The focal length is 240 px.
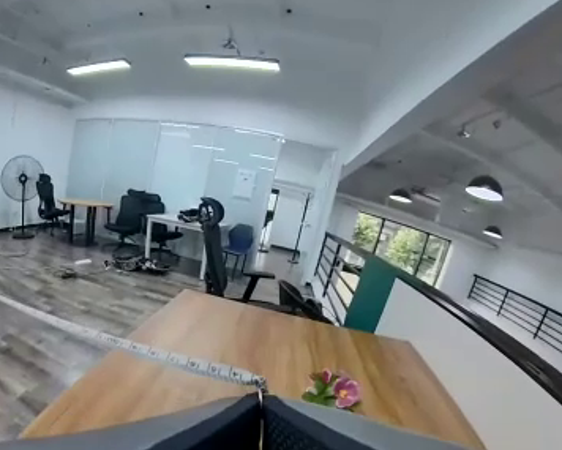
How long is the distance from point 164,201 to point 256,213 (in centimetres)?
165.3

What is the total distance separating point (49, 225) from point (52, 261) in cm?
230.4

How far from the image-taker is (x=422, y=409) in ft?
1.569

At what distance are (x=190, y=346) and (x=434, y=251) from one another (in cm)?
725.2

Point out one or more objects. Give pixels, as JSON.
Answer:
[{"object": "tape", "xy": [112, 345]}]

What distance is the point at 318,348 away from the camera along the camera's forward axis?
0.707 m

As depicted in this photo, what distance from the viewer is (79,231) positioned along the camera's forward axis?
391.2 cm

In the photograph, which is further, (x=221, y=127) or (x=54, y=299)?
(x=221, y=127)

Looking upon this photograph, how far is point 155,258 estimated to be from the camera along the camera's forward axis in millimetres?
3426

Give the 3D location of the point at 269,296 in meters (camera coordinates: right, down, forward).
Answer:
(-0.163, 1.002, 3.281)

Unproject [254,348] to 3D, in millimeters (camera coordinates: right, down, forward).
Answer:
(-73, 354, 625)

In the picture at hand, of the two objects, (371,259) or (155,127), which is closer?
(371,259)

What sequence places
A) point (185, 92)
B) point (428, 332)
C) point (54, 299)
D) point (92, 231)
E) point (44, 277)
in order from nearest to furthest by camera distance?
point (428, 332)
point (54, 299)
point (44, 277)
point (92, 231)
point (185, 92)

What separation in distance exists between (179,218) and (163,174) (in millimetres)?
1284

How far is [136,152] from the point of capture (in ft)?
13.155

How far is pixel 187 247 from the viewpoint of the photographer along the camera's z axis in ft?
13.176

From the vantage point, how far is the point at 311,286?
3933 mm

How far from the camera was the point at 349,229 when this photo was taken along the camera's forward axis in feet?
21.112
